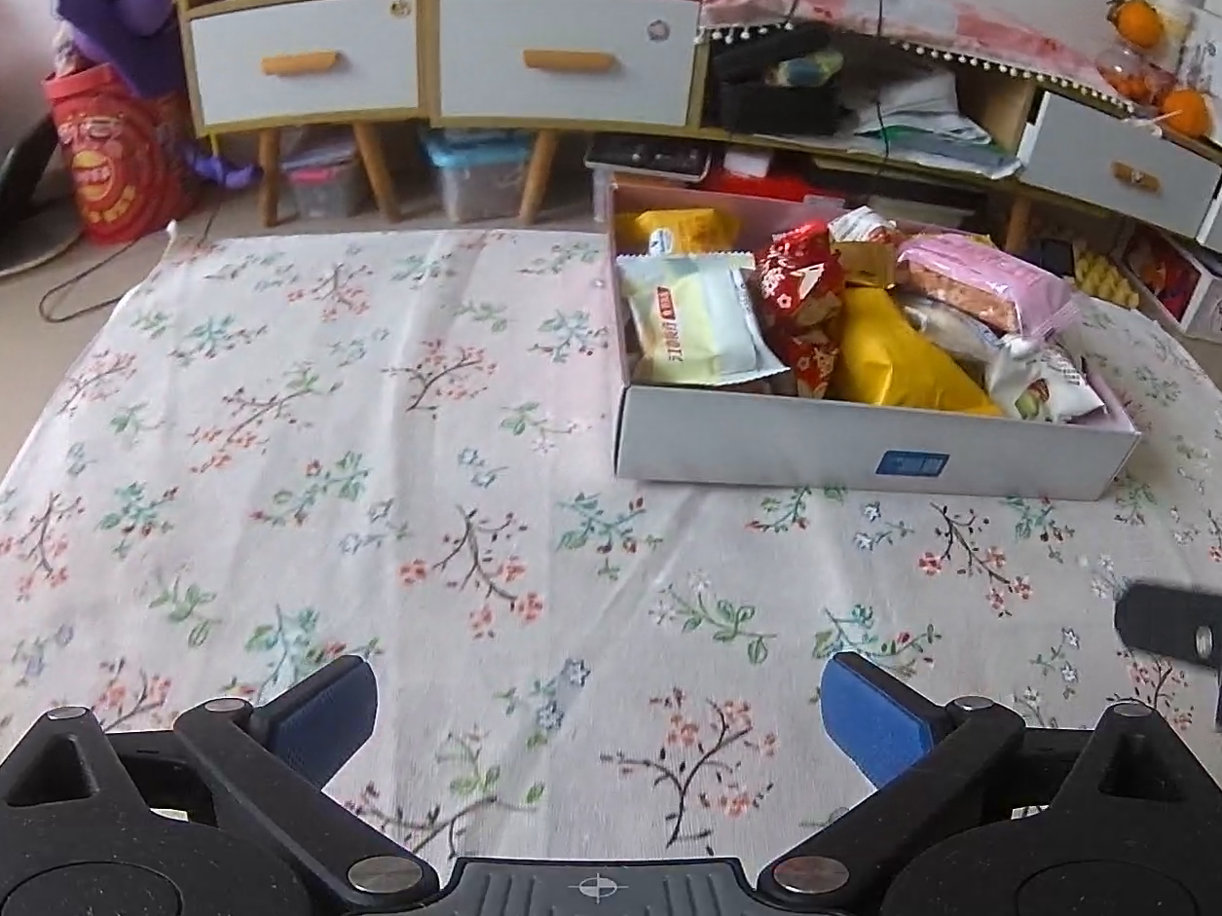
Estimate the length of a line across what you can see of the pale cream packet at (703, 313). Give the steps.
Actual span ~ 5.0 cm
Edge pixels: (635, 333), (752, 300)
Span in pixels = sqrt((752 - 635)**2 + (333 - 300)**2) = 122 px
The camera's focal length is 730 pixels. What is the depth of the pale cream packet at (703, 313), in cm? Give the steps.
Distance from the camera = focal length * actual span / span in pixels = 730 * 5.0 / 122 = 29.9 cm
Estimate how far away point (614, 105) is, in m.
0.950
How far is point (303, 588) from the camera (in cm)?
25.1
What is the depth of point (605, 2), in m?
0.832
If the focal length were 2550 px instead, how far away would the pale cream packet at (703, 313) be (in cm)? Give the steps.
Distance from the camera = focal length * actual span / span in pixels = 2550 * 5.0 / 122 = 104.5 cm
